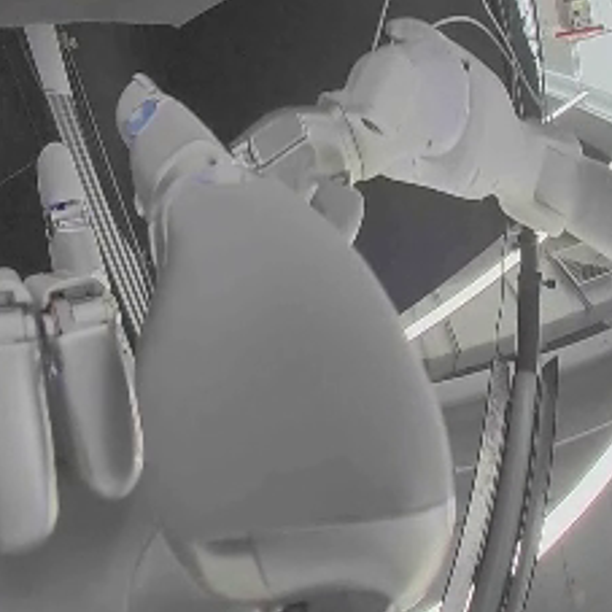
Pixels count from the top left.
Give the depth of the spot at pixel [268, 138] relative to the camera. (in cm) Round it. Leave out the unit. 28
Give the depth of the spot at pixel [17, 160] relative to the camera. (in cm) Round it. Leave out the unit. 54
Give the depth of the spot at pixel [448, 1] relative to the camera. (in cm) Round it. Leave out the unit. 75
Give the depth of the spot at pixel [93, 98] relative to the camera. (in cm) Round it. Leave out the unit. 78
Give the depth of the spot at pixel [165, 1] relative to the camera. (in cm) Round it. Leave out the unit. 42
Give the depth of the spot at pixel [4, 17] relative to the camera. (in cm) Round it. Leave out the unit. 19
Distance of the spot at pixel [4, 198] from the lens? (in cm) Round it. Leave out the unit. 52
